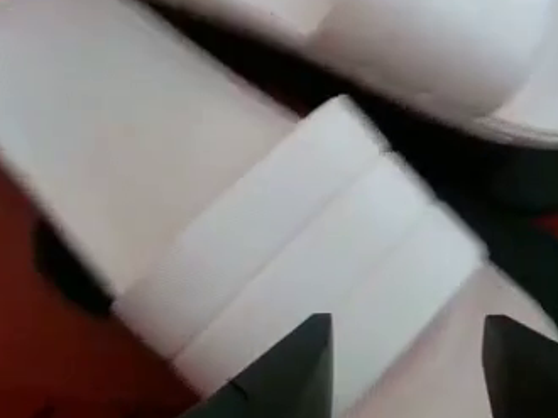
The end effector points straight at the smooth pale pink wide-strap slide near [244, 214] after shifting 4 cm to the left and 1 cm up.
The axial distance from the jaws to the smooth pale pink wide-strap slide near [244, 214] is 4 cm.
